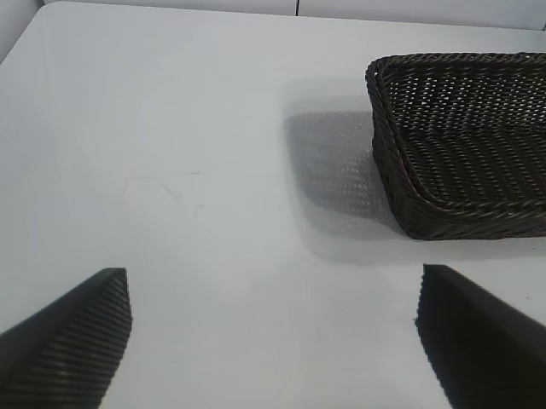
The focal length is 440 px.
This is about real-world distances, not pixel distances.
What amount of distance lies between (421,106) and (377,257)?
0.625 feet

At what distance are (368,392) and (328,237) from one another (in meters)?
0.143

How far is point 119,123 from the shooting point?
506 millimetres

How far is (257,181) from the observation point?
0.466 meters

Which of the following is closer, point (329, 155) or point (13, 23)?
point (329, 155)

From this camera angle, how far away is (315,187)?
1.532 feet

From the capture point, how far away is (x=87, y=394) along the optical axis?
0.310 feet

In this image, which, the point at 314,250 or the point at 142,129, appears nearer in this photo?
the point at 314,250

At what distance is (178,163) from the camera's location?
0.475m

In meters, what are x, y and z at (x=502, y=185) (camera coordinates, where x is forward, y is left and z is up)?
(0.467, -0.237, 0.009)

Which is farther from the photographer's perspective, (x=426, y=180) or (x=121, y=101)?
(x=121, y=101)

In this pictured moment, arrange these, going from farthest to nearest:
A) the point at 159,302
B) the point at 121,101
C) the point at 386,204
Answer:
the point at 121,101 → the point at 386,204 → the point at 159,302

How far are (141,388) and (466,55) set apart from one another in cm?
44.2

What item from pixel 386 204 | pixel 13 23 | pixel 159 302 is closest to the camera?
pixel 159 302

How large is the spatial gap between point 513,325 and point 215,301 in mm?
308

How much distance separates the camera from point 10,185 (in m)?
0.437

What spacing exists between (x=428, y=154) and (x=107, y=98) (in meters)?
0.382

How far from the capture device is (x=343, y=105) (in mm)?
557

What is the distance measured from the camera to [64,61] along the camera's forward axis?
571mm

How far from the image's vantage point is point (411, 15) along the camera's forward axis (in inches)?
28.39

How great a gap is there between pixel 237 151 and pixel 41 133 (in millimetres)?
215

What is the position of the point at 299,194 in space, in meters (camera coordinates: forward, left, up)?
(0.459, -0.022, -0.001)

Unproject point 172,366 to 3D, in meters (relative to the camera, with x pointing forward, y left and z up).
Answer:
(0.336, 0.080, -0.132)
